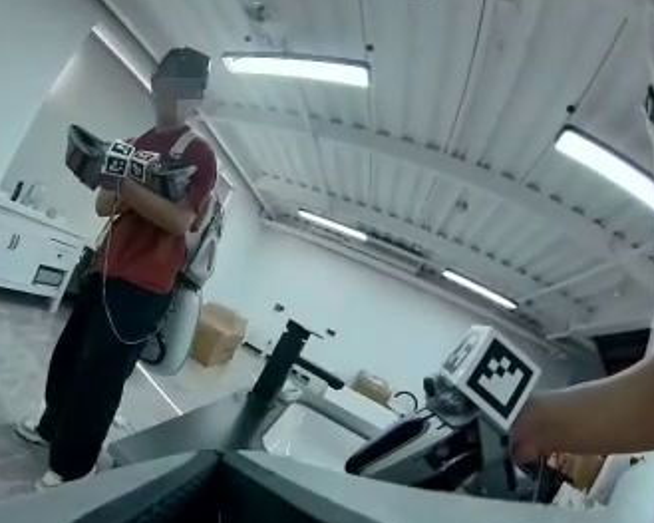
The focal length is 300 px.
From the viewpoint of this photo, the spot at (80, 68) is 192.1 cm away.
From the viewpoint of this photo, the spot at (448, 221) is 405.9 cm away.
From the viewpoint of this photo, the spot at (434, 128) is 269.3 cm away.
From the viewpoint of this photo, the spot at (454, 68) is 203.8 cm away.
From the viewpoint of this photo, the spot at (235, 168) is 457.7 cm away.
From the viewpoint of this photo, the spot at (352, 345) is 488.6 cm away.
